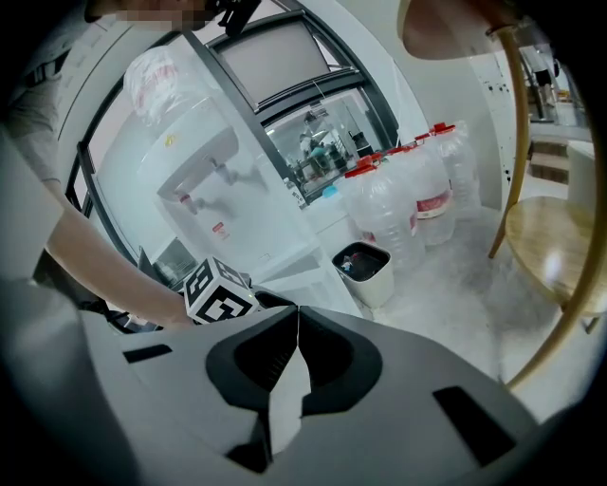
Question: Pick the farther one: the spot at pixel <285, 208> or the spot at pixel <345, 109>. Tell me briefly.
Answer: I'd go with the spot at pixel <345, 109>.

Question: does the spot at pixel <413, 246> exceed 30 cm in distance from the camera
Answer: Yes

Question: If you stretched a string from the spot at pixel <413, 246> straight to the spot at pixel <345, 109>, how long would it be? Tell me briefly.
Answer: Around 132.3 cm, point to point.

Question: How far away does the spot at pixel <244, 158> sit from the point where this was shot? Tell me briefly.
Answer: I'd say 28.8 cm.

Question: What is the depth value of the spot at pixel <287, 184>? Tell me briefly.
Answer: Somewhere near 78.3 cm.

